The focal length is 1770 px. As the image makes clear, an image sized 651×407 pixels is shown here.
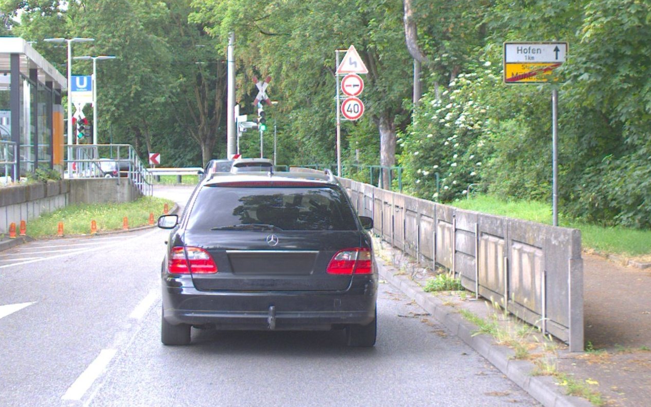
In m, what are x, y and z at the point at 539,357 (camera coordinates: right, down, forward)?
(1.57, 1.12, 13.00)

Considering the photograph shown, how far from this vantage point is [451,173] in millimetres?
46350

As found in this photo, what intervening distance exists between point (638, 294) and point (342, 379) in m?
6.55

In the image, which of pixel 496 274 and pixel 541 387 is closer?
pixel 541 387

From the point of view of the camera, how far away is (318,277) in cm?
1336

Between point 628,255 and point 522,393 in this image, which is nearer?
point 522,393

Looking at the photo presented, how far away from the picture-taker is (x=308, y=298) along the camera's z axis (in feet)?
43.7

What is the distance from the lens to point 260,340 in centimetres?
1359

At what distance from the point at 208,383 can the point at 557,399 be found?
2.63 metres

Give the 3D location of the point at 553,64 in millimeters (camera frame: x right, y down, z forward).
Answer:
(3503, -2125, 27218)

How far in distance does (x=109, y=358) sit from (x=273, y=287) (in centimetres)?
162

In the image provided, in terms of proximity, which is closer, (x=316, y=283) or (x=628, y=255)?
(x=316, y=283)

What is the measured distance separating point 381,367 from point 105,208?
31370 mm

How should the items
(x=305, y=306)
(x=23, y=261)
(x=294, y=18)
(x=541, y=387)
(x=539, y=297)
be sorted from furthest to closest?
(x=294, y=18)
(x=23, y=261)
(x=539, y=297)
(x=305, y=306)
(x=541, y=387)

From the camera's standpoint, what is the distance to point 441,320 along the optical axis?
17.9 metres

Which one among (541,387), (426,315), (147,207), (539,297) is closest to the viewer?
(541,387)

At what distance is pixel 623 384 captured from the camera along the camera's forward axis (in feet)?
38.4

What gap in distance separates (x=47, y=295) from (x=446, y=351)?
6.86 m

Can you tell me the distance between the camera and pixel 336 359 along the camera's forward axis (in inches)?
542

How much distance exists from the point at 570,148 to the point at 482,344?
63.4ft

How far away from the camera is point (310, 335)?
44.4 feet

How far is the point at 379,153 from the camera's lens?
6633 cm

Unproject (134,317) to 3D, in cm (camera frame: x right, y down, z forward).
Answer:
(-192, 114, 1769)
